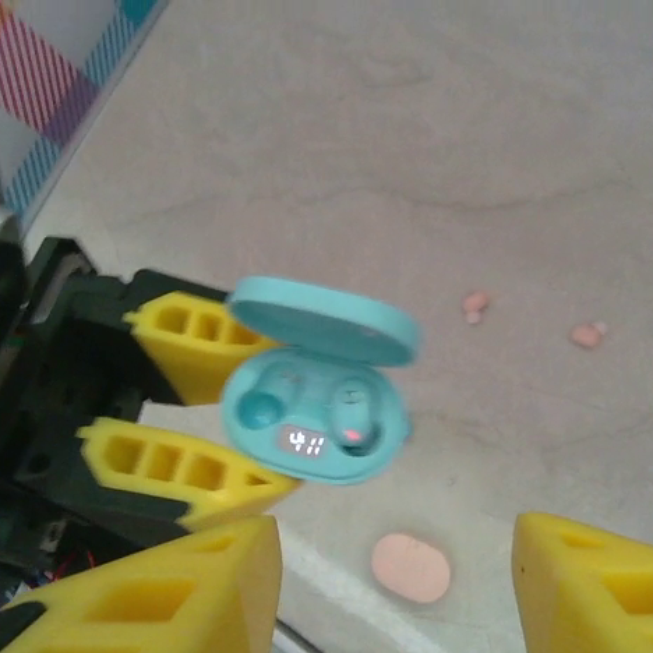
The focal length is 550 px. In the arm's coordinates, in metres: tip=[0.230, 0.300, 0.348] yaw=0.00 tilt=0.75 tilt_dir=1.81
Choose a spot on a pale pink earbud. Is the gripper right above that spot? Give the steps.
Pale pink earbud: at (475, 303)
Where the gripper would land: (491, 496)
Gap right in the picture: about -0.004 m
Gap up in the picture: about 0.147 m
Picture right, in the arm's axes = (cos(yaw), sin(yaw)) = (cos(0.00), sin(0.00)) = (1.000, 0.000)
Picture up, in the arm's axes = (-sin(yaw), cos(yaw)) = (0.000, 1.000)
Move = gap right * picture right + gap up * picture up = -0.004 * (1.000, 0.000) + 0.147 * (0.000, 1.000) = (-0.004, 0.147) m
New position = tip + move = (0.230, 0.300) + (-0.004, 0.147) = (0.226, 0.447) m
Distance to move = sqrt((-0.004)^2 + 0.147^2) = 0.147 m
Lined up (within 0.02 m)? 0.147 >= 0.02, so no
